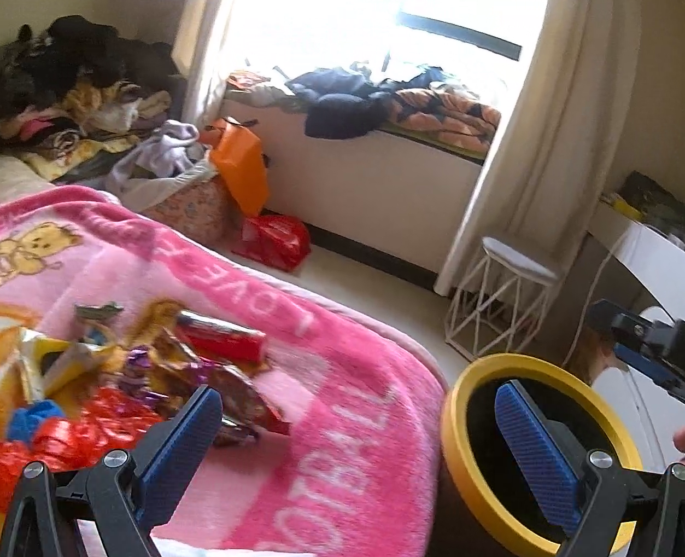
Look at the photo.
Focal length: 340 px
(1) Identify the one closer to the camera: the spot at pixel [217, 139] or the spot at pixel [353, 35].
(1) the spot at pixel [217, 139] (2) the spot at pixel [353, 35]
Solution: 1
(2) Identify the one closer to the camera: the spot at pixel [575, 83] or the spot at pixel [144, 462].
(1) the spot at pixel [144, 462] (2) the spot at pixel [575, 83]
Solution: 1
(3) Camera distance of the spot at pixel [392, 255]?
(1) 5 ft (2) 11 ft (3) 23 ft (4) 46 ft
Solution: 1
(4) How far apart are the spot at pixel [217, 139] and the spot at pixel [575, 83] in real space, point to point?
(1) 11 ft (2) 5 ft
Solution: 2
(5) Does the gap between the lens and the spot at pixel [520, 48] exceed 3.9 ft?
(1) Yes (2) No
Solution: 1
(6) What is the distance between the camera and the spot at pixel [260, 261]?
(1) 5 ft (2) 11 ft (3) 7 ft
Solution: 1
(7) What's the 3D distance the spot at pixel [520, 48] to the spot at pixel [353, 35]?
(1) 6 ft (2) 4 ft
Solution: 2
